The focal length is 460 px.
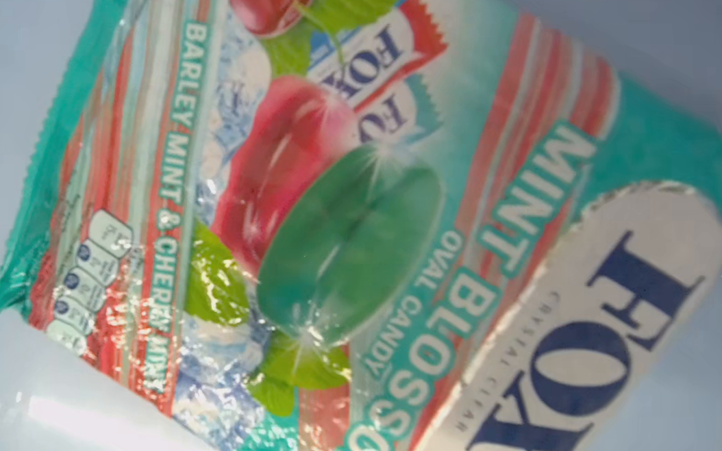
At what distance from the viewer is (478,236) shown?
0.375ft

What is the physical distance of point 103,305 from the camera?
0.349ft

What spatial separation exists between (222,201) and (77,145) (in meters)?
0.040

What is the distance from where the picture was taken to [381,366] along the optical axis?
113mm

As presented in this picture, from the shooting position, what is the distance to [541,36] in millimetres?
114

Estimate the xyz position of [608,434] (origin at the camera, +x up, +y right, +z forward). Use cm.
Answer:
(-5.4, 6.4, 14.5)

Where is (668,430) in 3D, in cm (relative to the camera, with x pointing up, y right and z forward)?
(-5.1, 7.8, 14.6)

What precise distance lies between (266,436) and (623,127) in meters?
0.105

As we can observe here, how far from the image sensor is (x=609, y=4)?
0.125 meters

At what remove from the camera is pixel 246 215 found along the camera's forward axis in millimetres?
106

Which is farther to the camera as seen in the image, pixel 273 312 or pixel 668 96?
pixel 668 96

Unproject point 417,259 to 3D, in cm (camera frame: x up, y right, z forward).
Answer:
(-0.8, 1.1, 11.1)

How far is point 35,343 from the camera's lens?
11.9 centimetres

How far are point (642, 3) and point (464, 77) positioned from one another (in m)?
0.046

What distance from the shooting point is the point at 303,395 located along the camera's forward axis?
0.113 m

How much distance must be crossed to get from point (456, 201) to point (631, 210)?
0.037 metres

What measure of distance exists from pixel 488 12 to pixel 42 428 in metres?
0.162

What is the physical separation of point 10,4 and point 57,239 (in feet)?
0.196

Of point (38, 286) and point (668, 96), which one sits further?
point (668, 96)

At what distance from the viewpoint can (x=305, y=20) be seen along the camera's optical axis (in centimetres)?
10.6

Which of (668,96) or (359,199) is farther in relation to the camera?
(668,96)
